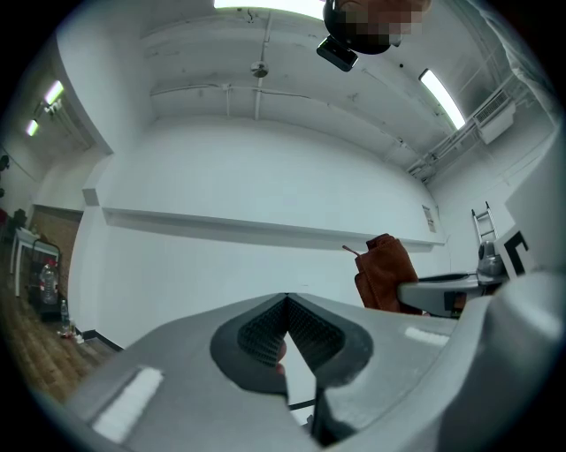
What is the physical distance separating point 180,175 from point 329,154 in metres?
1.661

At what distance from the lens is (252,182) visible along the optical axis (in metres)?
1.133

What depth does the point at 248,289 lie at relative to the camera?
97.2cm

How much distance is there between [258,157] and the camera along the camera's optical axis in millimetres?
1243

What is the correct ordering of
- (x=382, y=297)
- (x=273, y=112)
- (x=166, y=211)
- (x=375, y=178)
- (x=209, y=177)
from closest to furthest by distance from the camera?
(x=382, y=297) < (x=166, y=211) < (x=209, y=177) < (x=273, y=112) < (x=375, y=178)

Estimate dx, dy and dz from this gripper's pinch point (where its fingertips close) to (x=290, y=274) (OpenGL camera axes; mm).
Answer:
(47, -361, -972)

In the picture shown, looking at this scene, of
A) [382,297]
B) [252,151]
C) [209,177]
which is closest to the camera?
[382,297]

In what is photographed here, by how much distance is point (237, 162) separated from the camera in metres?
1.172

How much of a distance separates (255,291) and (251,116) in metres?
2.051

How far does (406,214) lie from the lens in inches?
60.27

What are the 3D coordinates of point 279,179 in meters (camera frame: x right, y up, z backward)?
(-0.046, 0.434, -1.200)

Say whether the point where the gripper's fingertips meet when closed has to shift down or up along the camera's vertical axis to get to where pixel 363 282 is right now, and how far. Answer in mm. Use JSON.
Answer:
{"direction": "down", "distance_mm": 30}

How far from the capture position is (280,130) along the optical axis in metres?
1.477

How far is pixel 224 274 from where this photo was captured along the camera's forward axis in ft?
3.167

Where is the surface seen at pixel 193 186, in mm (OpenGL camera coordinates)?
(-785, 342, -999)

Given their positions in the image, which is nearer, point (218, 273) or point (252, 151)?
point (218, 273)

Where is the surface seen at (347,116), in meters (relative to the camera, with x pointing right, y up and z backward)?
(0.838, 1.466, -1.371)

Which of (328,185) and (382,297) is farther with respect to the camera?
(328,185)

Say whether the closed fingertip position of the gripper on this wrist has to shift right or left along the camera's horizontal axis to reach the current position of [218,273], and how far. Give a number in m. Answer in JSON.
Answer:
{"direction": "left", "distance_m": 0.522}

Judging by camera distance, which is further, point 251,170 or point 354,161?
point 354,161

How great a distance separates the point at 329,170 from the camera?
1.398 metres

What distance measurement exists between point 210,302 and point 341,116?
2496 mm

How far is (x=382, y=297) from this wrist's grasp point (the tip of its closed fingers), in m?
0.147

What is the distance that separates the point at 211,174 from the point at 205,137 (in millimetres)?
596

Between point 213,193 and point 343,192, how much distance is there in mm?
1265

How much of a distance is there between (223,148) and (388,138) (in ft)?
7.705

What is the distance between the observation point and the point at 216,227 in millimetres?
1079
